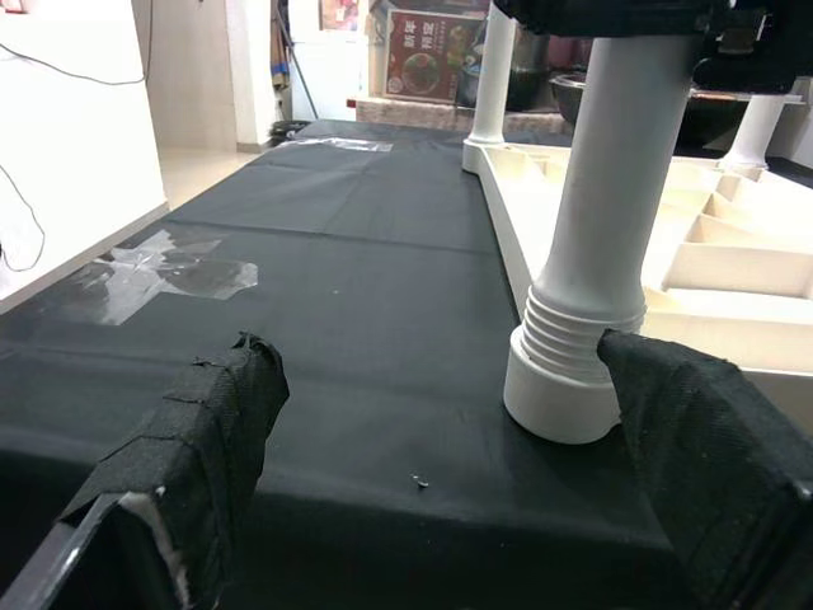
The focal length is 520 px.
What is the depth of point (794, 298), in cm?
38.7
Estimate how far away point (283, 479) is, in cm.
20.4
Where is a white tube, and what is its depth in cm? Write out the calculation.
Position in the image: (586, 292)
Edges: (549, 439), (651, 37)
Span in the image = sqrt((651 - 549)**2 + (439 - 37)**2) = 415 px
Real span ~ 15.8 cm
Depth = focal length * real span / span in the image = 520 * 15.8 / 415 = 19.8 cm
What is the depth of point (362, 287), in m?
0.36
